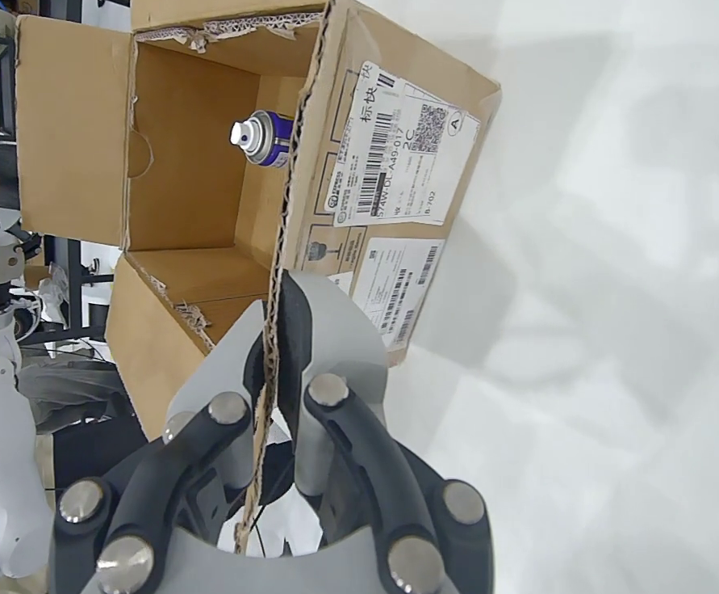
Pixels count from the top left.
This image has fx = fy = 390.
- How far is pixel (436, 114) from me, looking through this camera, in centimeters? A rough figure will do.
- 23 centimeters, roughly.
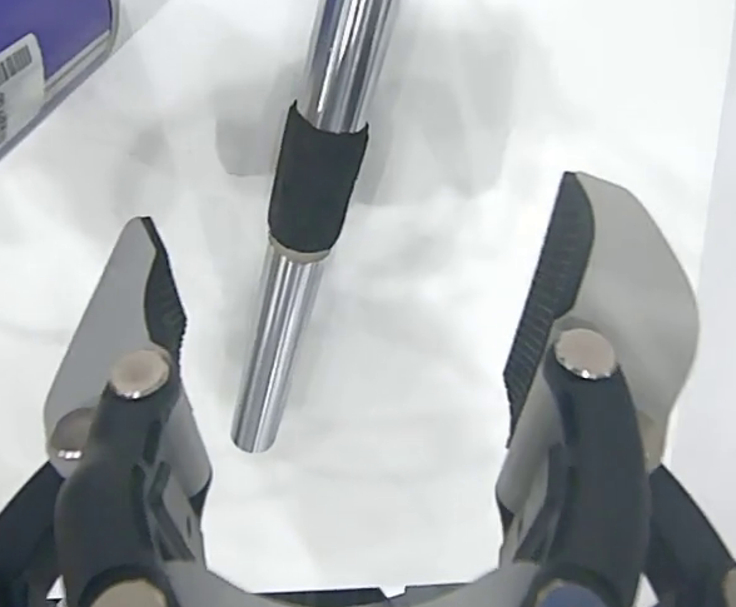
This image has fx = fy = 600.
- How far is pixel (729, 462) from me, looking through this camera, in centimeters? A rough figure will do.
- 124 centimeters, roughly.
